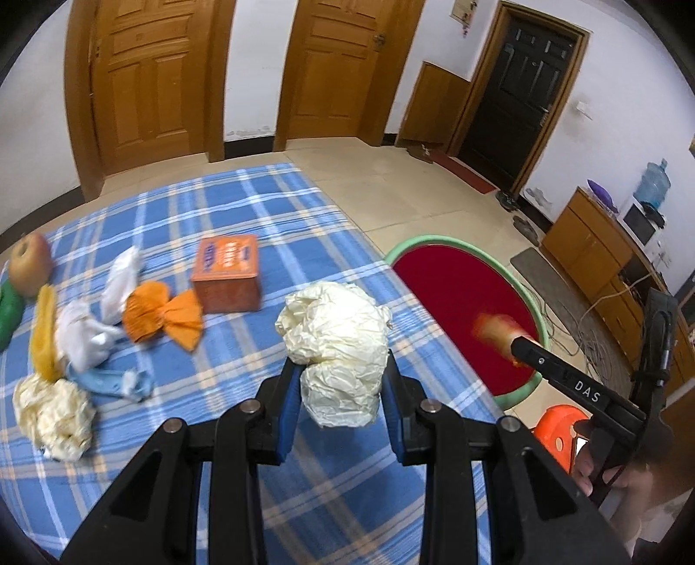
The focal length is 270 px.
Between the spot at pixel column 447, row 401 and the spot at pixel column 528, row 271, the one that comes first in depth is the spot at pixel column 447, row 401.
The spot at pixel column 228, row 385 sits 17cm from the camera.
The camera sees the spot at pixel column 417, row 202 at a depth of 154cm.
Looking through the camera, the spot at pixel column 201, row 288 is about 17cm away.
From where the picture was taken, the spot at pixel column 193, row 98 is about 117cm away.
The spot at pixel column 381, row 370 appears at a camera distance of 10cm.
